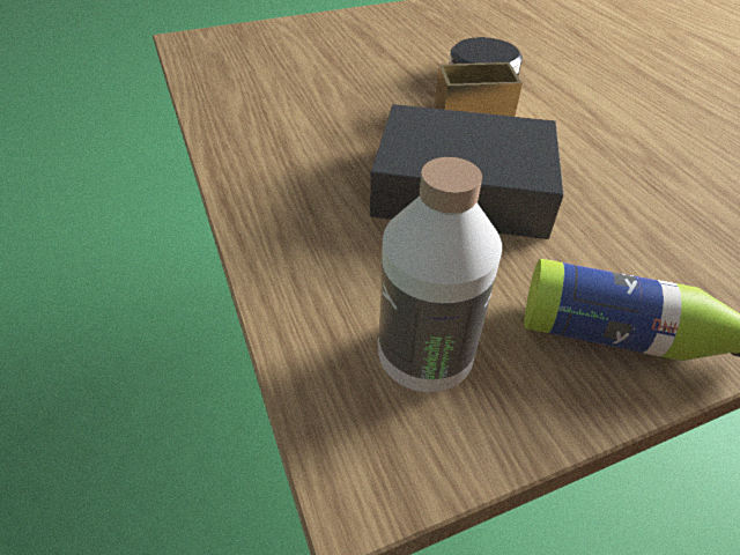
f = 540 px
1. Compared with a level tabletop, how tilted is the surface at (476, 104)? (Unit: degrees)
90
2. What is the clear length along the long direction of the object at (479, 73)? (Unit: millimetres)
72
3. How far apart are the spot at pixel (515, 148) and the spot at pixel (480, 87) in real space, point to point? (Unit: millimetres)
124
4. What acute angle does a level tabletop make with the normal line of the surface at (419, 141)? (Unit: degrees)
90
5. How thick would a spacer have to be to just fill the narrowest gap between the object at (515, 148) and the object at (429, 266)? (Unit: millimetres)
102
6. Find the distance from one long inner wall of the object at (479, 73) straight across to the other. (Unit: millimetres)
42
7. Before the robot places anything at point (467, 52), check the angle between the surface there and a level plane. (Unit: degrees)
0
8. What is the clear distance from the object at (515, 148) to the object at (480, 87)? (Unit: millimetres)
54
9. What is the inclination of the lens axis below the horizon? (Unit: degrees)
46
